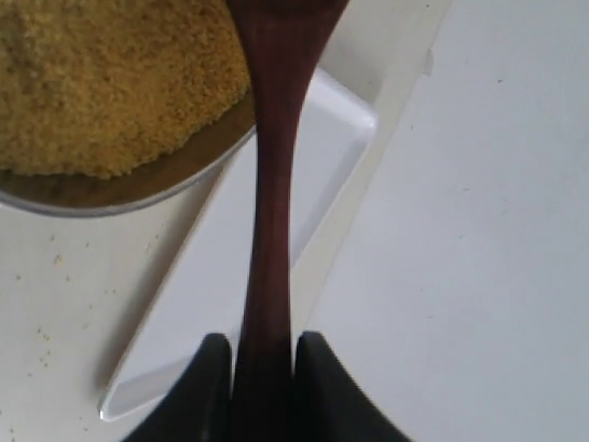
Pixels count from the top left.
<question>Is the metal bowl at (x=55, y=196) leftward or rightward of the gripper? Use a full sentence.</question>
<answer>Measured against the claw, the metal bowl lies left.</answer>
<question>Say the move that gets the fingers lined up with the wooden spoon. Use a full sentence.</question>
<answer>Getting the TCP in line with the wooden spoon takes 0.5 cm right and 7.2 cm up.</answer>
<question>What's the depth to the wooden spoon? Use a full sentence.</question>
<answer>The distance between the lens and the wooden spoon is 10.5 cm.</answer>
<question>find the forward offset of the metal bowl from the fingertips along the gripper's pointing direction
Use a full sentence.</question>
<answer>The along-axis distance from the fingertips to the metal bowl works out to 2.0 cm.</answer>
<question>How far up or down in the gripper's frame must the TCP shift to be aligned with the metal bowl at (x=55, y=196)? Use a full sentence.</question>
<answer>The up/down offset of the metal bowl at (x=55, y=196) from the tool axis, in the gripper's frame, is 3.5 cm up.</answer>
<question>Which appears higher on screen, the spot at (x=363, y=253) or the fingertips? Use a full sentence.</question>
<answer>The spot at (x=363, y=253) is higher in the camera image.</answer>
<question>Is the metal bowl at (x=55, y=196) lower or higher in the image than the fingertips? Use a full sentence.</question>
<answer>The metal bowl at (x=55, y=196) is higher in the image.</answer>
